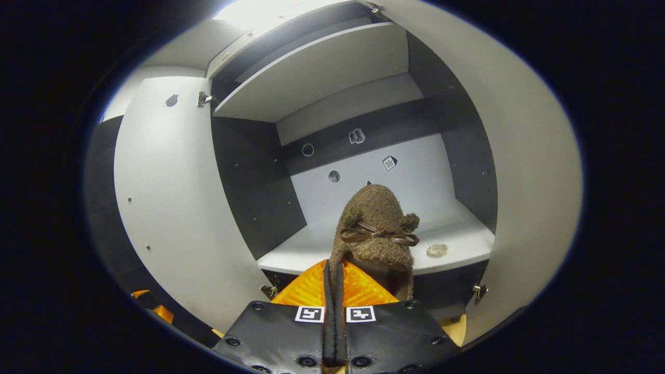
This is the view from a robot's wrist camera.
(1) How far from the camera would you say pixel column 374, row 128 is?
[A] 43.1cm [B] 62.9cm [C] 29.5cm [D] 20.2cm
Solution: [A] 43.1cm
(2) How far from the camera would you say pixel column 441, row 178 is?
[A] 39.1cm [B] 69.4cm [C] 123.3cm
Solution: [A] 39.1cm
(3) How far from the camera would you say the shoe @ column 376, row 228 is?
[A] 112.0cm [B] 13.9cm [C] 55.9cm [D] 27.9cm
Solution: [B] 13.9cm
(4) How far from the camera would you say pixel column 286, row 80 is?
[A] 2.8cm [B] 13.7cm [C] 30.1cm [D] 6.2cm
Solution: [C] 30.1cm
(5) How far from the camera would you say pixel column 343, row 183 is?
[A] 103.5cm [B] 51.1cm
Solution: [B] 51.1cm
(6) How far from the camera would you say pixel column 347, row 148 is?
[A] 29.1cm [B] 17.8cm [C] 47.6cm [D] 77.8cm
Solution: [C] 47.6cm
